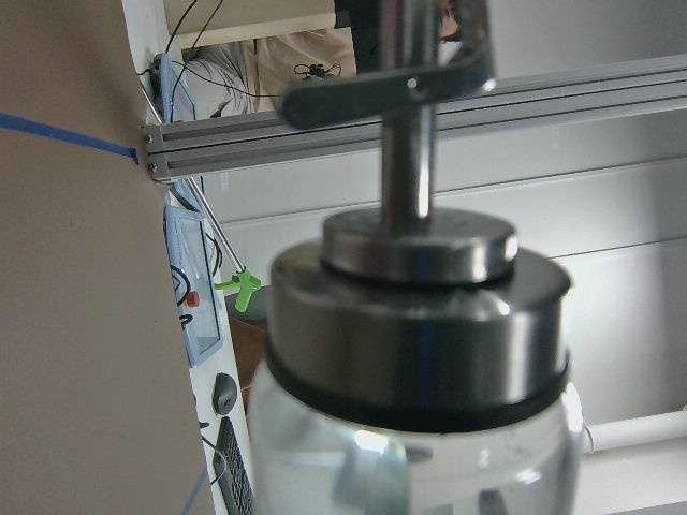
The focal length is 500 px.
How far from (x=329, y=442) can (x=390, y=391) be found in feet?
0.176

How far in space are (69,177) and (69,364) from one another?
15.1 cm

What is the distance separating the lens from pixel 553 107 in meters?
0.587

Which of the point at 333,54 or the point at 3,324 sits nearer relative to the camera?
the point at 3,324

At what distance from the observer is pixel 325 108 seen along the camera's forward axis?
16.6 centimetres

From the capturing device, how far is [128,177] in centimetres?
52.3

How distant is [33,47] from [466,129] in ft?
1.425

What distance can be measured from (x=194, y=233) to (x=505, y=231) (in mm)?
885

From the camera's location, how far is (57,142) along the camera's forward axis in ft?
1.291

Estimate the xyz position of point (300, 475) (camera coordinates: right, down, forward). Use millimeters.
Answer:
(-21, 102, 230)

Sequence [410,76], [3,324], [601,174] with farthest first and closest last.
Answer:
[601,174] > [3,324] > [410,76]

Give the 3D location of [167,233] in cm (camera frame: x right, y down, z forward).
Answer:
(-31.0, -3.9, 87.1)

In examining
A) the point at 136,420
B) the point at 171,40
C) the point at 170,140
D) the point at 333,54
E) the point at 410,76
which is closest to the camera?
the point at 410,76

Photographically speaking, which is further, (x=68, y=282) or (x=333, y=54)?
(x=333, y=54)

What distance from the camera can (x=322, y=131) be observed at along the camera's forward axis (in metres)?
0.583

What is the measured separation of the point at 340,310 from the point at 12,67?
1.050ft

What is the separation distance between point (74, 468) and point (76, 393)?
0.172 ft

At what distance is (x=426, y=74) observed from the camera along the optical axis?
0.589 ft

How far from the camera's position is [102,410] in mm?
404

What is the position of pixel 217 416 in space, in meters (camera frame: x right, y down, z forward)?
(-0.280, 0.354, 1.091)

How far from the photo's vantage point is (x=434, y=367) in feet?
0.623

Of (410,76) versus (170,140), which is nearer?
(410,76)

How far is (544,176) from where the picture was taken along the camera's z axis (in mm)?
2551
